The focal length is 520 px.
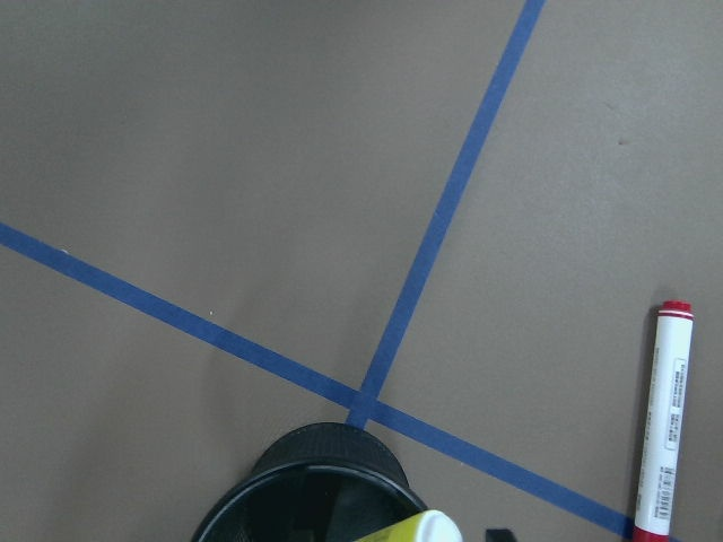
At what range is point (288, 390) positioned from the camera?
0.867 ft

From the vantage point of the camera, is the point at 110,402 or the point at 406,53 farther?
the point at 406,53

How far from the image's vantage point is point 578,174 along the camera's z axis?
283mm

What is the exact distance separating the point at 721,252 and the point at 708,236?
1.1 cm

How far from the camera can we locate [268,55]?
0.287m

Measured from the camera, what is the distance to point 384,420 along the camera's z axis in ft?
0.865

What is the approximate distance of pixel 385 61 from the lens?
28.8 cm

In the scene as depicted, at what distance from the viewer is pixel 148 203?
0.275m

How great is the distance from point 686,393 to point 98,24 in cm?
37.0

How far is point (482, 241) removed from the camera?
0.908 ft

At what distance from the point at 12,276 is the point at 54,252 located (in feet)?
0.079

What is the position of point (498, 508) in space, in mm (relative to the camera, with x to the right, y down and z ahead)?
(68, 117, 260)

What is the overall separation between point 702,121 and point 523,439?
20.0cm

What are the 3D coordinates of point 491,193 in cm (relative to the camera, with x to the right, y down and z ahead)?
(7.0, -4.2, 28.0)

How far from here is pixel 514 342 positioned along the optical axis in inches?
10.64

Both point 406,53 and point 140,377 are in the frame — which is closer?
point 140,377

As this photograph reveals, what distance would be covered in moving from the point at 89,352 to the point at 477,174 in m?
0.221

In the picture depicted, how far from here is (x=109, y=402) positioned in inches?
10.29

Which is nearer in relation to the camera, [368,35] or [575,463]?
[575,463]

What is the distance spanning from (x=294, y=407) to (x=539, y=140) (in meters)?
0.192

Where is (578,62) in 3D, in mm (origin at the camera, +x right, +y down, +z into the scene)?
(121, -117, 291)
